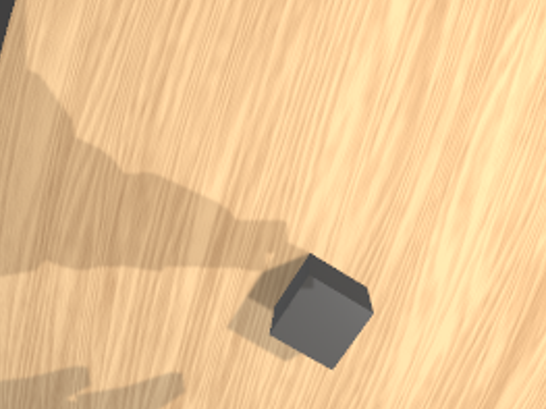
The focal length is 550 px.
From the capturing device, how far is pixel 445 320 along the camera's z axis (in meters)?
0.239

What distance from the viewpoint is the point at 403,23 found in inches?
8.49

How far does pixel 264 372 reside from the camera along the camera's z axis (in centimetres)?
25.1

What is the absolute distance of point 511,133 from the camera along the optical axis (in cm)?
22.0

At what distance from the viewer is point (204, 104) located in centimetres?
22.9

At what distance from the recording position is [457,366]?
0.243 meters

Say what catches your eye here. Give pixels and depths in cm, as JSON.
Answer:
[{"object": "block", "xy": [320, 312], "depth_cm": 21.1}]

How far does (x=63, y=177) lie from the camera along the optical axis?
240 millimetres

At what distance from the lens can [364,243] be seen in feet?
0.771
